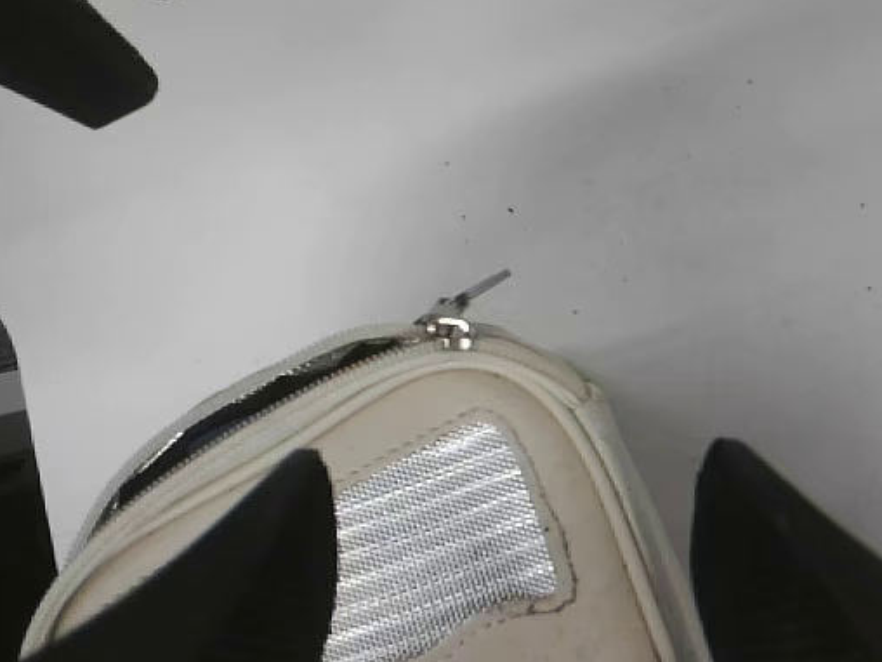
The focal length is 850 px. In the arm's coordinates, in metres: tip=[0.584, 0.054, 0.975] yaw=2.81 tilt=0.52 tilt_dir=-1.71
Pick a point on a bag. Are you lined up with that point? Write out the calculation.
Bag: pixel (514, 647)
Spot straight below the gripper: (539, 483)
Gap right in the image ≈ -0.005 m
Gap up in the image ≈ -0.034 m
Image right, in the arm's axes = (cos(yaw), sin(yaw)) = (cos(2.81), sin(2.81)) = (-0.946, 0.326)
Image up, in the arm's axes = (-sin(yaw), cos(yaw)) = (-0.326, -0.946)
Move = gap right × image right + gap up × image up = -0.005 × (-0.946, 0.326) + (-0.034) × (-0.326, -0.946) = (0.016, 0.031) m
Goal = tip + move = (0.584, 0.054) + (0.016, 0.031) = (0.600, 0.085) m
Length of the move = √(0.016² + 0.031²) = 0.035 m
Lined up (within 0.02 m)? 0.035 ≥ 0.02, so no
